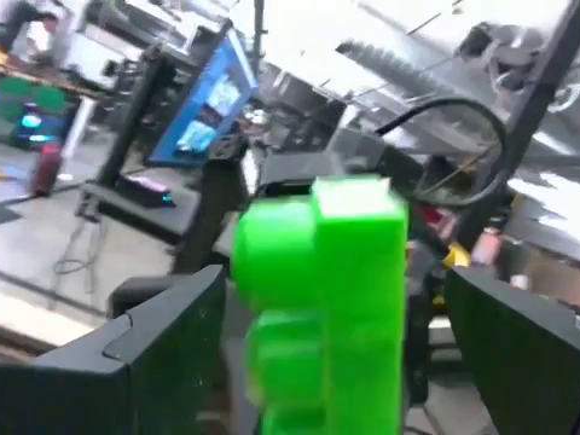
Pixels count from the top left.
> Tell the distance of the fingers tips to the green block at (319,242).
2.6 cm in a straight line.
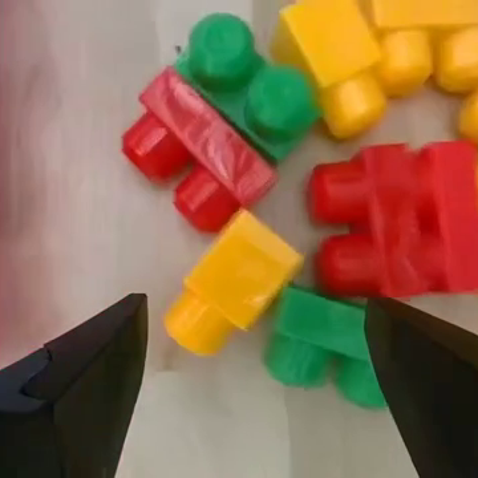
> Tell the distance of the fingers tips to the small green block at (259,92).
9.7 cm in a straight line.
